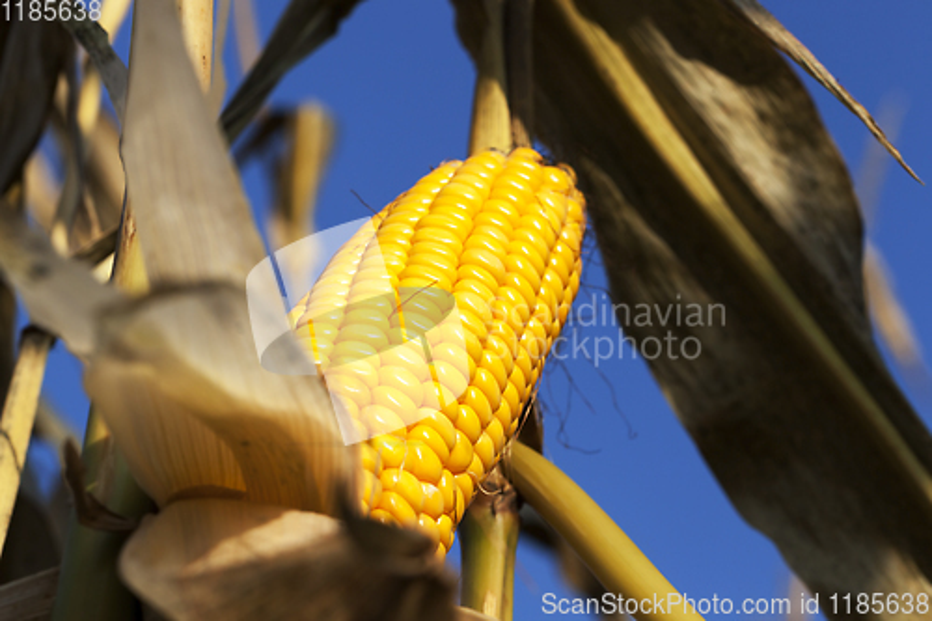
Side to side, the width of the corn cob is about 0.051 m.
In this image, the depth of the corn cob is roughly 0.215 m.
